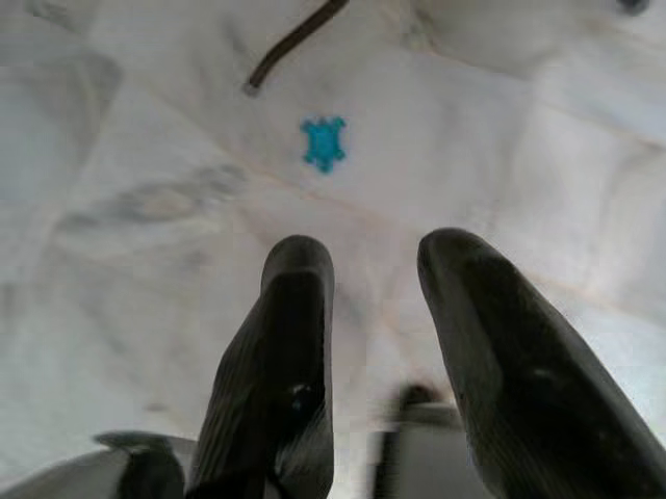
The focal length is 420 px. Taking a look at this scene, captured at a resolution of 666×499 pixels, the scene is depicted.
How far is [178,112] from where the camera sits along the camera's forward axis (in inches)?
30.97

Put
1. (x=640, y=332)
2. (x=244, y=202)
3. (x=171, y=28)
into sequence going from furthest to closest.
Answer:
(x=171, y=28) > (x=244, y=202) > (x=640, y=332)

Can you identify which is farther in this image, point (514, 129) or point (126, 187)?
point (126, 187)

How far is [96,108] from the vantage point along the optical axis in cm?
82.4

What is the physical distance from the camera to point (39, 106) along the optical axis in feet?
2.783

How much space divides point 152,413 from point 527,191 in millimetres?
699

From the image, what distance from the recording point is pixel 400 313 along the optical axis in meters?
0.637

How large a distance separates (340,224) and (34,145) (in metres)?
0.660

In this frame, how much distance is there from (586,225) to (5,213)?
1.048 metres

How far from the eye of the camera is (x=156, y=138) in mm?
787

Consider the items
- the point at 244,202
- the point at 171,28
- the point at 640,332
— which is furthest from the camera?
the point at 171,28

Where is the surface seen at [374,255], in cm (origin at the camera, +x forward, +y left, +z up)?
(65.4, -6.4, -1.5)

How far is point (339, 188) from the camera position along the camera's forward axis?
67.4cm

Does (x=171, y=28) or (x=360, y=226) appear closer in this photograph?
(x=360, y=226)

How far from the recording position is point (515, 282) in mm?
71

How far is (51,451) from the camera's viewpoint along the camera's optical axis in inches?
28.79

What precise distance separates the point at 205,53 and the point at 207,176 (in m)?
0.252

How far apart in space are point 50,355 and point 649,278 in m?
0.994

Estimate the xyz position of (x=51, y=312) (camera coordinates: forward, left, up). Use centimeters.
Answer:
(77.9, 52.8, -12.6)

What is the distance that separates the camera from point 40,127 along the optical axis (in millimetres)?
842

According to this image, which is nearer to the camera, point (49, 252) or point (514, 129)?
point (514, 129)

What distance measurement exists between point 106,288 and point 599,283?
2.669 feet

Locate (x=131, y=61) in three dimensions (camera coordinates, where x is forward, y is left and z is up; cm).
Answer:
(82.3, 39.9, 36.4)
